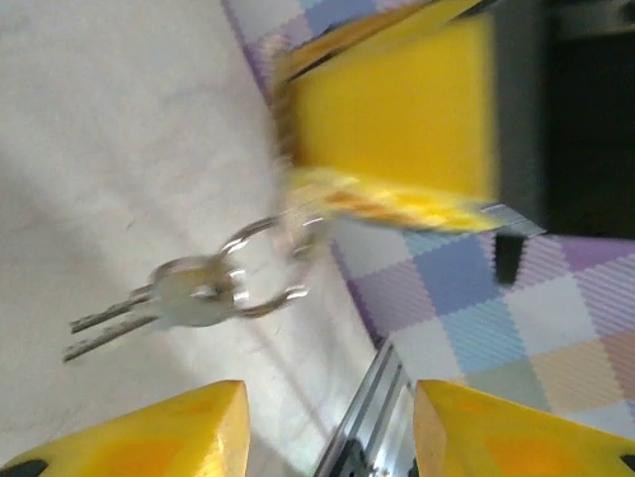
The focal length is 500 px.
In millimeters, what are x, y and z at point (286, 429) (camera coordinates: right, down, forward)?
(-25, 155, 413)

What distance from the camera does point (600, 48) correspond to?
0.126 m

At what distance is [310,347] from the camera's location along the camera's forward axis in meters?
0.497

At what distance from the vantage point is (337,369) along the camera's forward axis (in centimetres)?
52.8

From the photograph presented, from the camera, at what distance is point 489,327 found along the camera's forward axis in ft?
2.128

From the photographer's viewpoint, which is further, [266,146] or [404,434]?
[404,434]

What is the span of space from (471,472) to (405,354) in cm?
65.7

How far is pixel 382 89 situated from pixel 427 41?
0.011 m

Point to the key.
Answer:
(139, 313)

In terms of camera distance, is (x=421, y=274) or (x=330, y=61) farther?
(x=421, y=274)

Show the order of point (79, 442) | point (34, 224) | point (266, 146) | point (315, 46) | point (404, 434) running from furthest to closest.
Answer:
point (404, 434) > point (266, 146) > point (34, 224) > point (315, 46) > point (79, 442)

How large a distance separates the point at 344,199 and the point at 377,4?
0.581 m

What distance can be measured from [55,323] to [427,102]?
25.0cm

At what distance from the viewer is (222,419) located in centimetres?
7.6

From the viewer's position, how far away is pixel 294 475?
1.311 feet

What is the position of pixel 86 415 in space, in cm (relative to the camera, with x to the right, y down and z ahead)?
(-12.0, 9.2, 26.5)

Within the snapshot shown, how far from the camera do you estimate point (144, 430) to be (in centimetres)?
7.3

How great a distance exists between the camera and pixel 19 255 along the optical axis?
0.861 ft
